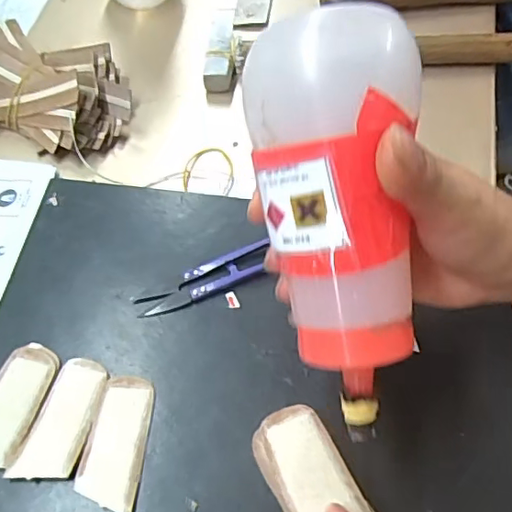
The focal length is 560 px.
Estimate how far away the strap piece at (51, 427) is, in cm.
30.3
